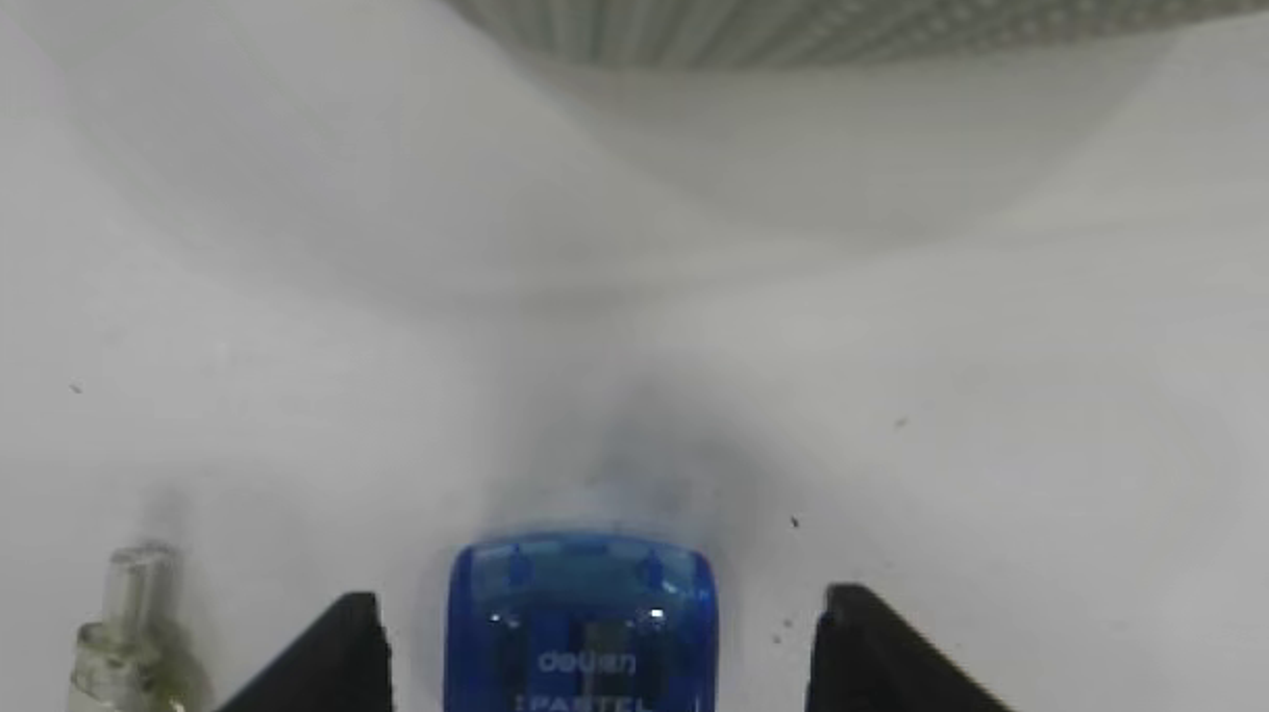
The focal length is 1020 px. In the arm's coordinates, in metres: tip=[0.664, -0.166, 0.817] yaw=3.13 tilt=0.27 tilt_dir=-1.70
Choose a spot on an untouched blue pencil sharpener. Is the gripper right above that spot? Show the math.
Untouched blue pencil sharpener: at (580, 690)
Where the gripper would land: (589, 575)
Offset right in the image ~ -0.002 m
Offset up in the image ~ -0.014 m
Image right, in the arm's axes = (cos(yaw), sin(yaw)) = (cos(3.13), sin(3.13)) = (-1.000, 0.012)
Image up, in the arm's axes = (-sin(yaw), cos(yaw)) = (-0.012, -1.000)
Move = offset right * image right + offset up * image up = -0.002 * (-1.000, 0.012) + (-0.014) * (-0.012, -1.000) = (0.002, 0.014) m
New position = tip + move = (0.664, -0.166) + (0.002, 0.014) = (0.666, -0.152) m
Distance to move = sqrt(0.002**2 + 0.014**2) = 0.014 m
Lined up (within 0.02 m)? 0.014 < 0.02, so yes
